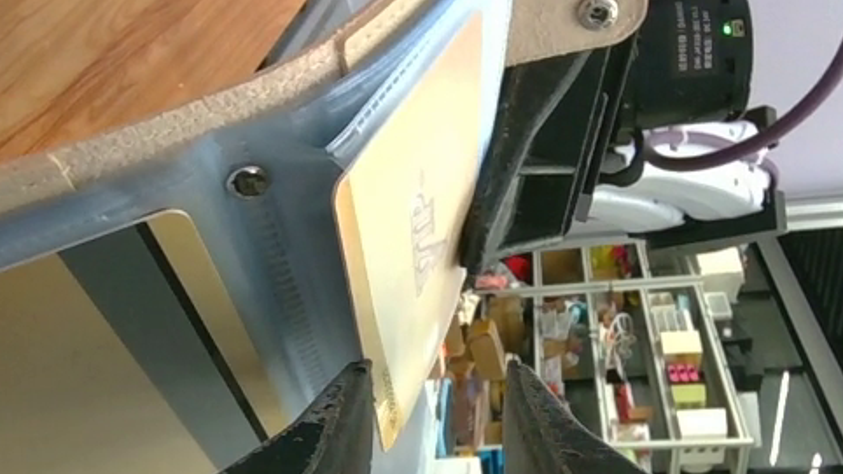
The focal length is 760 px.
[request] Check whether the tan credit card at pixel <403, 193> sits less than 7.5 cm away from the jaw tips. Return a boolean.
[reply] True
